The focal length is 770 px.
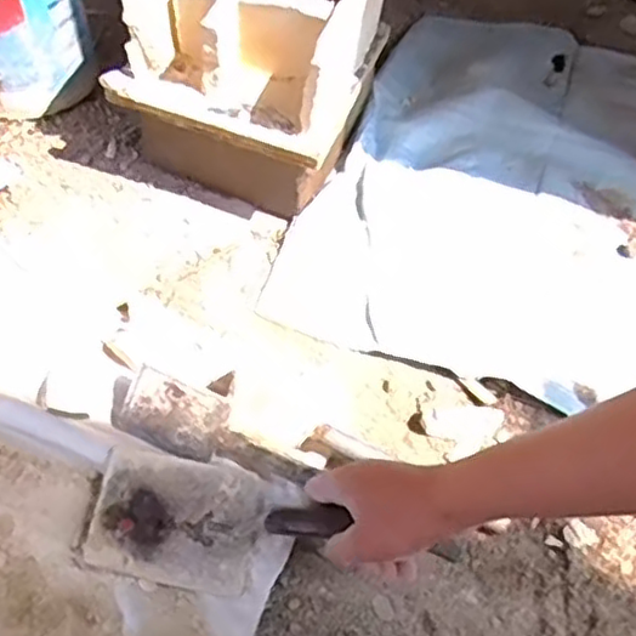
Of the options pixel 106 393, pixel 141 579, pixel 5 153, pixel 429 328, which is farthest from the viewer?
pixel 5 153

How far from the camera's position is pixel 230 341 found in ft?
2.44

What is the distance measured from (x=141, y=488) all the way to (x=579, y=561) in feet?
1.25

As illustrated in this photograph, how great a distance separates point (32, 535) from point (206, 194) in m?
0.42

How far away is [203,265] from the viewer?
814 mm

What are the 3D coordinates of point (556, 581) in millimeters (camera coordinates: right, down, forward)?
(199, 222, 656)

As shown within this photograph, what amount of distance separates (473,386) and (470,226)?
0.20m

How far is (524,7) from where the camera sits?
3.788 ft

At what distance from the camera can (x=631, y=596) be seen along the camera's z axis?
2.150 feet

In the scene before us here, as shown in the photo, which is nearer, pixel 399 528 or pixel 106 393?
pixel 399 528

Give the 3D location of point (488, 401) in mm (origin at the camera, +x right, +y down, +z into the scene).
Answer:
(164, 80, 754)

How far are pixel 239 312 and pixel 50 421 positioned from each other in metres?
0.21

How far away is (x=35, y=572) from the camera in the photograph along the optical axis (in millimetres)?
625

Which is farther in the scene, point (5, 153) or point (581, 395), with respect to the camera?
point (5, 153)

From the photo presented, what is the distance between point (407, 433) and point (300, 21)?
40.9cm

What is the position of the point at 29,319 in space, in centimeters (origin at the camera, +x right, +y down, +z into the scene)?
(-29.0, 0.2, 76.3)

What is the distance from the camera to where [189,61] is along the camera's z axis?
81.8cm

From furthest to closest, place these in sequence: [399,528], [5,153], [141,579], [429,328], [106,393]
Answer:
[5,153] > [429,328] > [106,393] > [141,579] > [399,528]

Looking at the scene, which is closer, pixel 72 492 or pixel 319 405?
pixel 72 492

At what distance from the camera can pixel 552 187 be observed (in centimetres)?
90.8

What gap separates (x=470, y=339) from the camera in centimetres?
78.5

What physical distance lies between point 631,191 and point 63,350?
643mm

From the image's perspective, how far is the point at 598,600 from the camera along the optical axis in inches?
25.61
